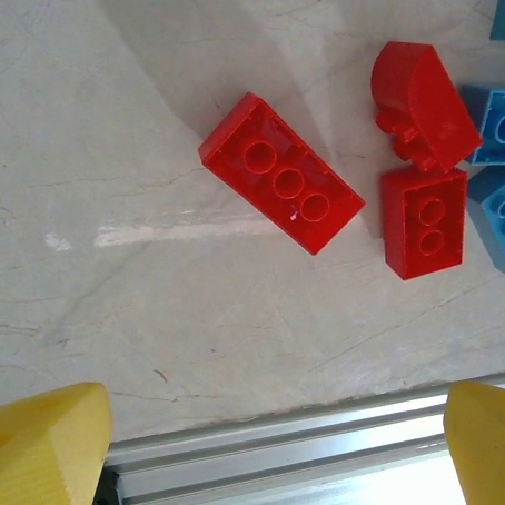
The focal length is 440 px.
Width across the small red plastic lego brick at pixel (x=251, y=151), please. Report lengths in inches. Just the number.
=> 1.2
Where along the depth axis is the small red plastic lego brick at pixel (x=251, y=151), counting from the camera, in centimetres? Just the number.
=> 16.5
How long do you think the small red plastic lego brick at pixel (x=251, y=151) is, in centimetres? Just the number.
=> 6.5
